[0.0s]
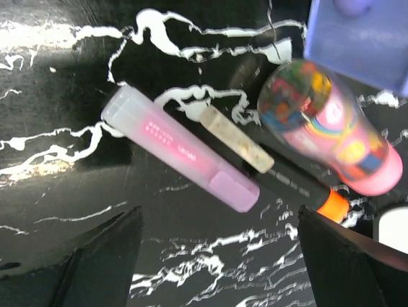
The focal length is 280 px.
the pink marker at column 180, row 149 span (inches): 4.5
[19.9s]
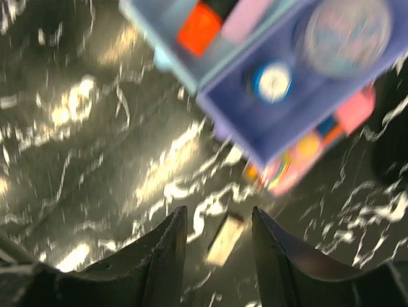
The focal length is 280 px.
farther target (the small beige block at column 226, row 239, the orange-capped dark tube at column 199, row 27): small beige block
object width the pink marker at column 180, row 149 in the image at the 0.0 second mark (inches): 0.9
